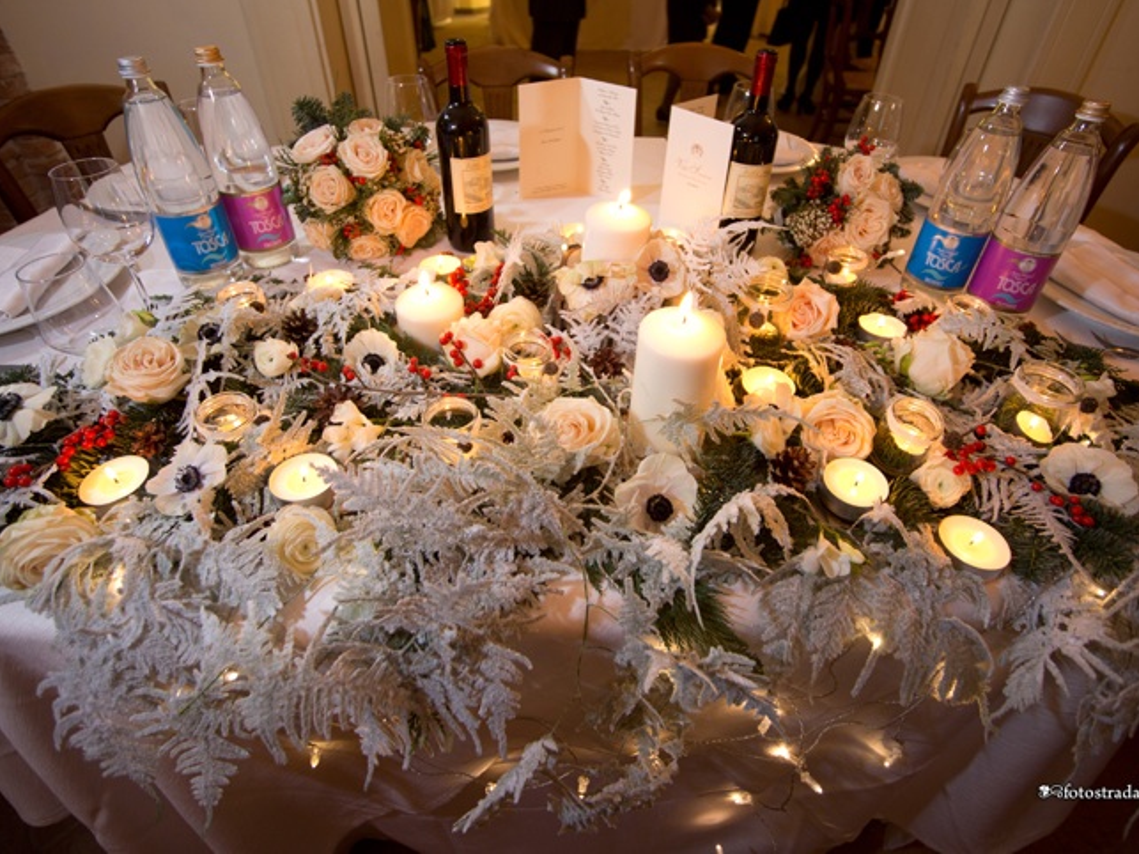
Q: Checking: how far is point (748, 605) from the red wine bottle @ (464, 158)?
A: approx 64.9 centimeters
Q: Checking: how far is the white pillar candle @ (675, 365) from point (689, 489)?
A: approx 11.3 centimeters
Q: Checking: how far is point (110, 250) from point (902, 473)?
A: approx 90.9 centimeters
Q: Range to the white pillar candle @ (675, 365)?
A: Its depth is about 64.2 centimeters.
